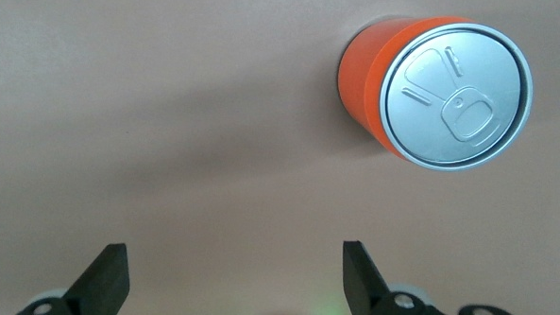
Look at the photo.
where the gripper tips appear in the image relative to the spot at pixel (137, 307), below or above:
above
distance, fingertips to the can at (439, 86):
13 in
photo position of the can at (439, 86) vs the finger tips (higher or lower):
higher
